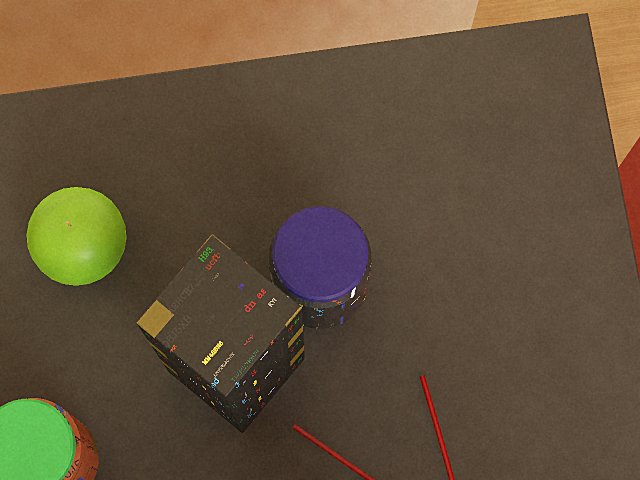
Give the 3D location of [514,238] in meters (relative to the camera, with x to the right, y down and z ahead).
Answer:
(0.158, -0.001, 1.283)

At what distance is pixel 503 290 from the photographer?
1273 mm

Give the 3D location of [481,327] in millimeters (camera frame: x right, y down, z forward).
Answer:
(130, 70, 1267)

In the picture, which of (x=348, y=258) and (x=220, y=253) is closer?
(x=220, y=253)

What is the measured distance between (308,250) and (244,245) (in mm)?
131

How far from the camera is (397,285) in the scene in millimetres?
1274

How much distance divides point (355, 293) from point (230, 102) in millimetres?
227

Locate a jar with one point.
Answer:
(321, 264)

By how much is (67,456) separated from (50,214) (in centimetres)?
19.9

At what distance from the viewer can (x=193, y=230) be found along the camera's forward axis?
50.56 inches

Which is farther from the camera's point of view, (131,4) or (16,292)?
(131,4)

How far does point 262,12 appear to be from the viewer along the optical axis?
190.6cm

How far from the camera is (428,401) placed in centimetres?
124.9

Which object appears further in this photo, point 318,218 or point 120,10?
point 120,10

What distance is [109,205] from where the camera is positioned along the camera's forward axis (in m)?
1.234

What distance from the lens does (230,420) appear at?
1211 millimetres

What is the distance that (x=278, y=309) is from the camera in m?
1.034

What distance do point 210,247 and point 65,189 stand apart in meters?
0.235
